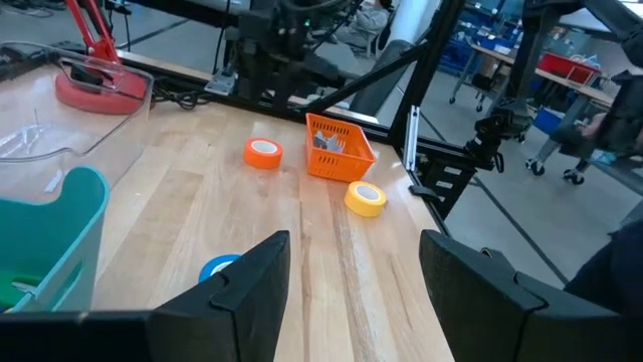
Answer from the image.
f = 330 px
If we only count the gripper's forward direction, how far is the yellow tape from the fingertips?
349 mm
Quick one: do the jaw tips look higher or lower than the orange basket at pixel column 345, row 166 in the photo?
Lower
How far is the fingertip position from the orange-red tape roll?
423 mm
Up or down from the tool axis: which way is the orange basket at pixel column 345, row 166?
Down
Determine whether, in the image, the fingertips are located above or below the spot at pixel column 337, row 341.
Above
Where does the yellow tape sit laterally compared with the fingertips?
Right by 49 mm
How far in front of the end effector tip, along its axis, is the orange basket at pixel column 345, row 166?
414 mm
